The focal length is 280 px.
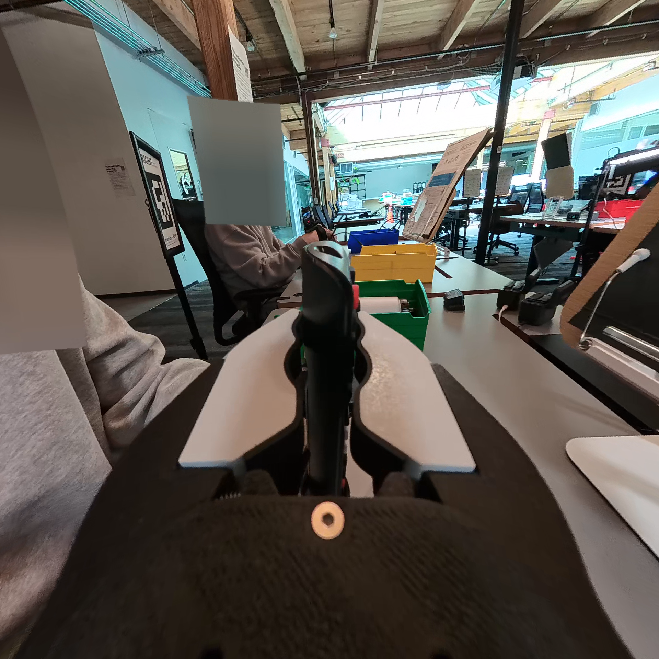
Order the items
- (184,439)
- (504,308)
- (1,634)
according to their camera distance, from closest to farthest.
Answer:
(184,439) < (1,634) < (504,308)

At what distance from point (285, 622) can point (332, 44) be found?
6.697m

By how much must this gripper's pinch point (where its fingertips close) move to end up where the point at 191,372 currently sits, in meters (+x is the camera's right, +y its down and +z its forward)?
(-0.198, 0.068, 0.250)

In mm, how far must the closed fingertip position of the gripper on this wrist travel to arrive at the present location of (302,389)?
218

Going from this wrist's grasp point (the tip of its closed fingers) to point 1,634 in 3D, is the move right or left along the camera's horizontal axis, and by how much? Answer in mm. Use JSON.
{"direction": "left", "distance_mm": 262}

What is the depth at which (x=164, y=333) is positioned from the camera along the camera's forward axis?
8.977ft

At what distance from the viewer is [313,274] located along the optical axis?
0.105 m

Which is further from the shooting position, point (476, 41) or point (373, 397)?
point (476, 41)

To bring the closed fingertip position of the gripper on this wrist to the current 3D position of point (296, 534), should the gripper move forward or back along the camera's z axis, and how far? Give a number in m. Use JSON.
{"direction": "back", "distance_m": 0.097}

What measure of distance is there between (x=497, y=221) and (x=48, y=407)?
15.198 feet

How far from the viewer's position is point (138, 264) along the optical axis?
3.972 meters

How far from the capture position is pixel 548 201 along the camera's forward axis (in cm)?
234.2

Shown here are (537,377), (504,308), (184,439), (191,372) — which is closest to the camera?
(184,439)

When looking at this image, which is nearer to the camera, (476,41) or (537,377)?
(537,377)

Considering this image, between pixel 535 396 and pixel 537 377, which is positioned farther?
pixel 537 377

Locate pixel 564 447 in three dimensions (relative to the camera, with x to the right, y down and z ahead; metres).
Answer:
(0.270, 0.136, 0.319)

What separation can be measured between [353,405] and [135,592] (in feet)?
0.188

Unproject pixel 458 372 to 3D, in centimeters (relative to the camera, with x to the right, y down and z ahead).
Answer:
(22.0, 7.4, 47.0)

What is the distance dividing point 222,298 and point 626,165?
2291mm

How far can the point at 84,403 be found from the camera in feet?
1.147

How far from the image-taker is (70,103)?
10.463 ft

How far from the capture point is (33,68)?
305.3 cm

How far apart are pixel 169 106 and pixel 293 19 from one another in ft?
7.206

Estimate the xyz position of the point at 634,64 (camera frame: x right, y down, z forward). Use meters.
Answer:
(5.145, -4.462, 4.659)

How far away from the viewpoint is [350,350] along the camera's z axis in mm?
115

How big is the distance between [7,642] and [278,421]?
38.0cm

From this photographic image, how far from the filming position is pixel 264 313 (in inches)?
48.02
